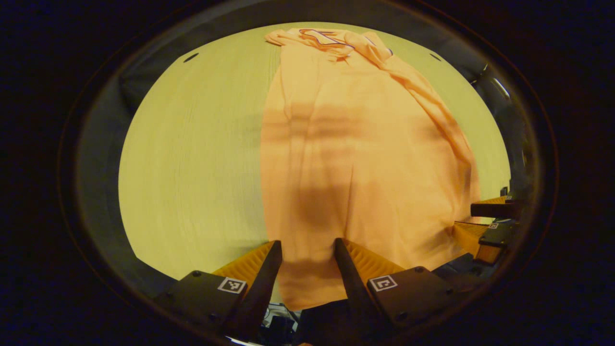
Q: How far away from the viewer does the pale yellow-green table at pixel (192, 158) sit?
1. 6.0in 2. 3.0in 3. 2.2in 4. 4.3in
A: 1
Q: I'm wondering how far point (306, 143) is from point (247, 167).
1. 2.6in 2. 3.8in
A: 1
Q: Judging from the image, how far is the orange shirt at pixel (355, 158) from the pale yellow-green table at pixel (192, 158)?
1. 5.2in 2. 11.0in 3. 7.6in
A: 3
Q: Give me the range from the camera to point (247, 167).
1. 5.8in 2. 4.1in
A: 1
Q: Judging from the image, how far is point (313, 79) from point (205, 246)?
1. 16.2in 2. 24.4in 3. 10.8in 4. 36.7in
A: 3
